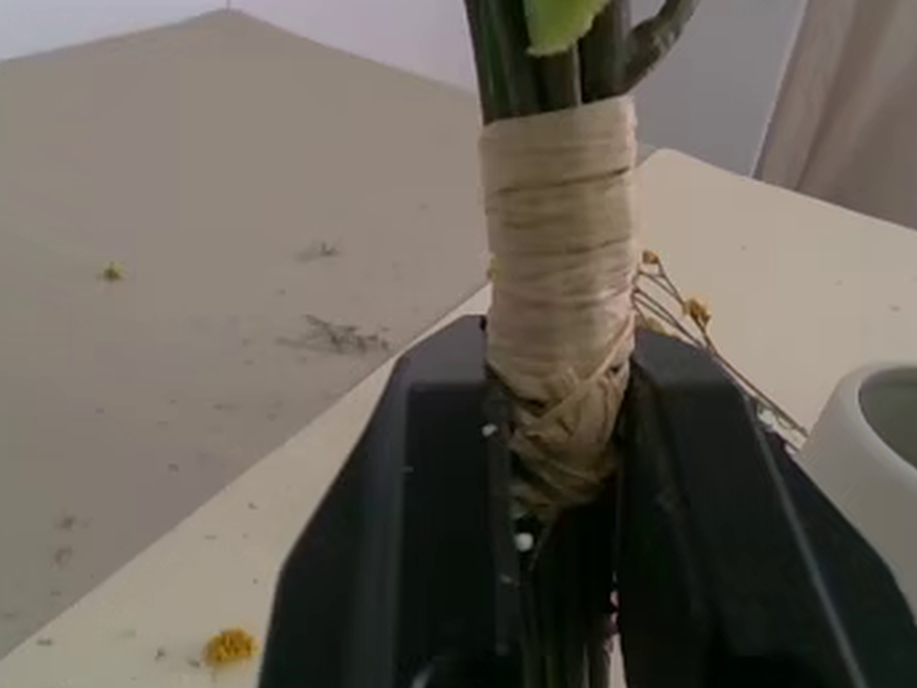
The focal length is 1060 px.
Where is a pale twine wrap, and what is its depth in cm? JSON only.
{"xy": [555, 166], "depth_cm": 7.2}
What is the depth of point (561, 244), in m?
0.074
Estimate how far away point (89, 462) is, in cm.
36.2
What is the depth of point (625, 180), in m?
0.074
